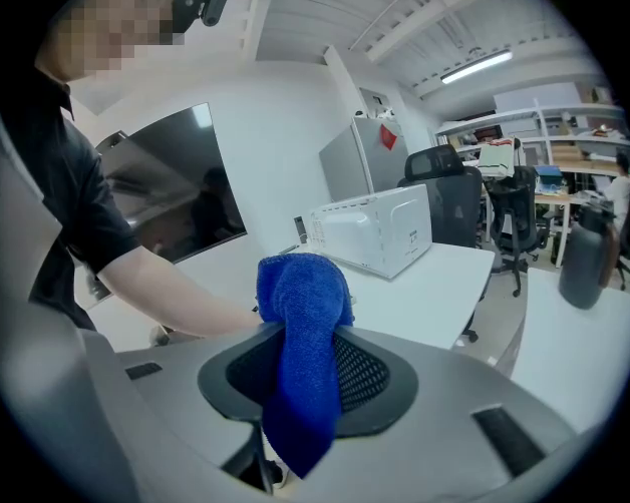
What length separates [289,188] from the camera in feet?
3.952

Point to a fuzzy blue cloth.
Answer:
[307, 291]

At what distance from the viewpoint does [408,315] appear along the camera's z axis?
12.10 inches

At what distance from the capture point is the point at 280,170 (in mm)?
1147

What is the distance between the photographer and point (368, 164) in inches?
33.20

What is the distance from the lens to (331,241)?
0.641 metres

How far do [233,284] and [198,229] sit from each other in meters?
0.660

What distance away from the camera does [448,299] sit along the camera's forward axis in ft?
0.961

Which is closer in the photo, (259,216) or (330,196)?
(259,216)

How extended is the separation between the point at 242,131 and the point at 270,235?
2.974 feet

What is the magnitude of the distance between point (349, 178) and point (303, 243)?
62.3cm

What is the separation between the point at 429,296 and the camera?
32.9cm

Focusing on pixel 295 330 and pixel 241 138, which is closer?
pixel 295 330

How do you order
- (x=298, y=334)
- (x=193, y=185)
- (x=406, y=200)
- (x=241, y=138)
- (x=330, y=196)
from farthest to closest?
(x=330, y=196) → (x=241, y=138) → (x=193, y=185) → (x=406, y=200) → (x=298, y=334)

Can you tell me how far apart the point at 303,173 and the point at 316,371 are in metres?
1.371

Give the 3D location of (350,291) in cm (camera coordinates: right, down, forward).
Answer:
(11.5, 12.8, 47.4)

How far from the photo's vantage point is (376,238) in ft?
1.359

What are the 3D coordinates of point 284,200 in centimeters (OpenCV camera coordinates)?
(-25.3, -42.0, 120.4)
